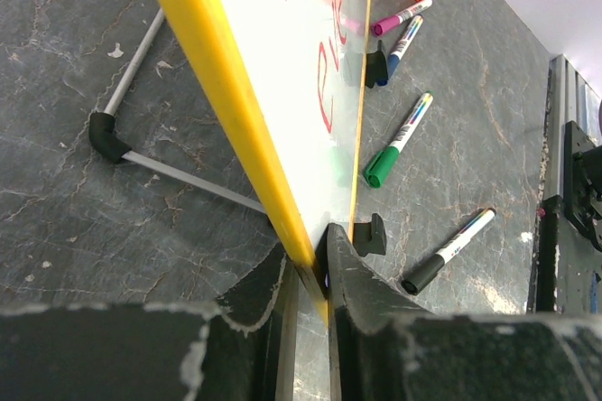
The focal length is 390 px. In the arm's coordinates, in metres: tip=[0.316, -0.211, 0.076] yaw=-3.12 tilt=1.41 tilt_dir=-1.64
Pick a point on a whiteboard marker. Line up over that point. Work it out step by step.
Whiteboard marker: at (411, 12)
Spot straight below the gripper: (246, 277)
Offset right in the picture ≈ 0.154 m
Offset up in the picture ≈ 0.302 m
Picture right, in the arm's axes = (cos(yaw), sin(yaw)) = (cos(-3.12), sin(-3.12)) = (-1.000, -0.022)
Picture up, in the arm's axes = (-sin(yaw), cos(yaw)) = (0.022, -1.000)
Move = offset right * picture right + offset up * picture up = 0.154 * (-1.000, -0.022) + 0.302 * (0.022, -1.000) = (-0.147, -0.305) m
Goal = tip + move = (0.316, -0.211) + (-0.147, -0.305) = (0.169, -0.516) m
Length of the move = sqrt((-0.147)^2 + (-0.305)^2) = 0.339 m
Lined up to begin with (within 0.02 m)? 0.339 >= 0.02, so no
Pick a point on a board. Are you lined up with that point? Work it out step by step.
Board: at (270, 23)
Spot straight below the gripper: (246, 277)
Offset right in the picture ≈ -0.051 m, ignoring height (the point only appears right of the landing spot because of the viewpoint)
Offset up in the picture ≈ 0.005 m
Picture right, in the arm's axes = (cos(yaw), sin(yaw)) = (cos(-3.12), sin(-3.12)) = (-1.000, -0.022)
Picture up, in the arm's axes = (-sin(yaw), cos(yaw)) = (0.022, -1.000)
Move = offset right * picture right + offset up * picture up = -0.051 * (-1.000, -0.022) + 0.005 * (0.022, -1.000) = (0.051, -0.004) m
Goal = tip + move = (0.316, -0.211) + (0.051, -0.004) = (0.367, -0.215) m
Length of the move = sqrt(0.051^2 + (-0.004)^2) = 0.051 m
Lined up (within 0.02 m)? 0.051 >= 0.02, so no
